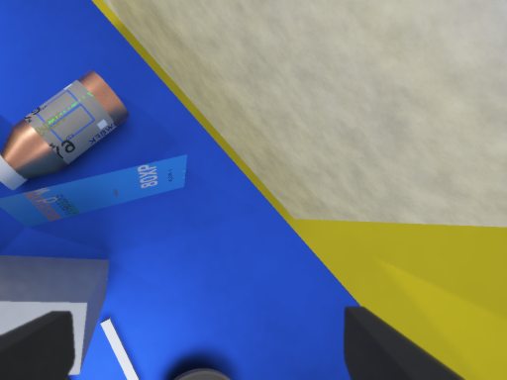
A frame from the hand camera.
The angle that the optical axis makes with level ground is 73°.
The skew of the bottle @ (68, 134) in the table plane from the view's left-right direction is 42°.
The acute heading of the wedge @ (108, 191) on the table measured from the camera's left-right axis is 16°.
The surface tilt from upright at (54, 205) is 17°.
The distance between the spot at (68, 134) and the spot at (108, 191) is 56 millimetres.
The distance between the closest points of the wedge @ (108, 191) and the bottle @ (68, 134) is 9 millimetres.
